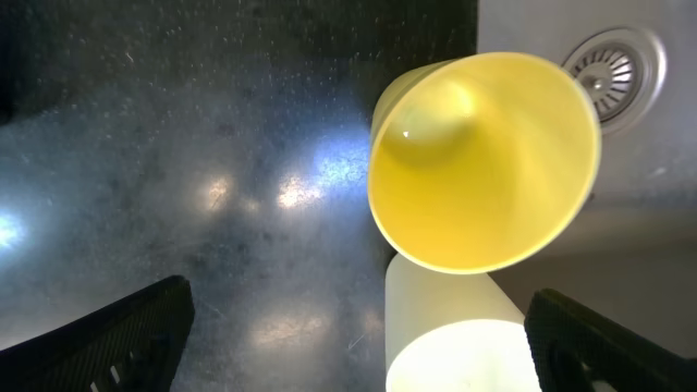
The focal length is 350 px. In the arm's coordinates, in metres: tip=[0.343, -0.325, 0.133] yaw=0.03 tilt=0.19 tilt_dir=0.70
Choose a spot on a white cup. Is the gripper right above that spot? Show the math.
White cup: pixel (452, 338)
Spot straight below the gripper: (324, 194)
Gap right in the image ≈ 0.048 m
Gap up in the image ≈ -0.037 m
Image right, in the arm's axes = (cos(yaw), sin(yaw)) = (cos(0.03), sin(0.03)) = (1.000, 0.030)
Image up, in the arm's axes = (-sin(yaw), cos(yaw)) = (-0.030, 1.000)
Move = gap right * image right + gap up * image up = 0.048 * (1.000, 0.030) + (-0.037) * (-0.030, 1.000) = (0.049, -0.036) m
New position = tip + move = (0.343, -0.325) + (0.049, -0.036) = (0.392, -0.361) m
Distance to move = sqrt(0.049^2 + (-0.036)^2) = 0.061 m
Lined up (within 0.02 m)? 0.061 >= 0.02, so no
